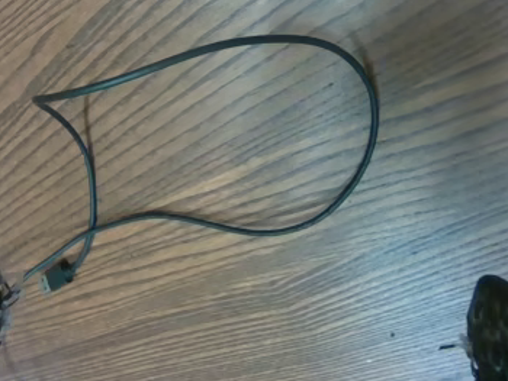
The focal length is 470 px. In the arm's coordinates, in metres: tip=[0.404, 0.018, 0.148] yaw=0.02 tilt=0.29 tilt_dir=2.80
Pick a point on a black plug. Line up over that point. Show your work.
Black plug: pixel (58, 274)
Where the gripper would land: (326, 98)
Offset right in the picture ≈ -0.176 m
Offset up in the picture ≈ -0.142 m
Picture right, in the arm's axes = (cos(yaw), sin(yaw)) = (cos(0.02), sin(0.02)) = (1.000, 0.020)
Picture up, in the arm's axes = (-sin(yaw), cos(yaw)) = (-0.020, 1.000)
Move = offset right · picture right + offset up · picture up = -0.176 · (1.000, 0.020) + (-0.142) · (-0.020, 1.000) = (-0.173, -0.146) m
Goal = tip + move = (0.404, 0.018) + (-0.173, -0.146) = (0.231, -0.128) m
Length of the move = √((-0.173)² + (-0.146)²) = 0.226 m
Lined up before the move (within 0.02 m)? 0.226 ≥ 0.02, so no
